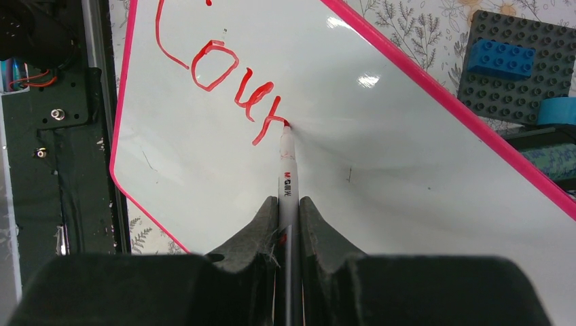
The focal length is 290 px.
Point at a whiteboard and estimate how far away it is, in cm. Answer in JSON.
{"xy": [418, 183], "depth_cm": 16.1}
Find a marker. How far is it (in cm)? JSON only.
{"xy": [289, 282], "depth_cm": 10.0}
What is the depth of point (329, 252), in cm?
8.0
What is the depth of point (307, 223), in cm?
10.4
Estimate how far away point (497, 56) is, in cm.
33.8
